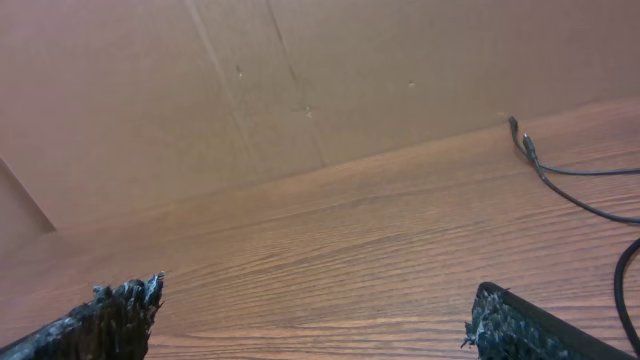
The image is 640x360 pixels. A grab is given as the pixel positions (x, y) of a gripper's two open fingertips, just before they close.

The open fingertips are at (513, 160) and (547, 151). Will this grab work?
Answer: Yes

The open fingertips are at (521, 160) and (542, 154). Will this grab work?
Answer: Yes

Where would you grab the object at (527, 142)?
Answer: [[520, 159], [542, 154]]

